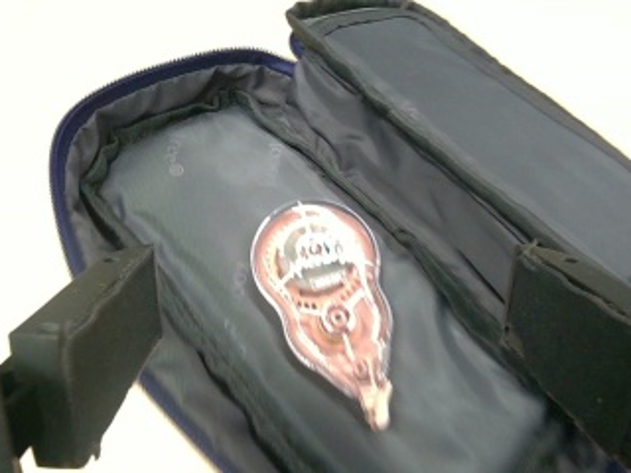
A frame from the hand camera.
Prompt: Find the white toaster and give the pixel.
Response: can't see any white toaster

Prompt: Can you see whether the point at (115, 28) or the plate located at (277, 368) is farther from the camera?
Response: not visible

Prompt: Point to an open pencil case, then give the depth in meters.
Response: (174, 186), 0.196 metres

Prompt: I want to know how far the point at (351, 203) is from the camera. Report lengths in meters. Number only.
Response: 0.201

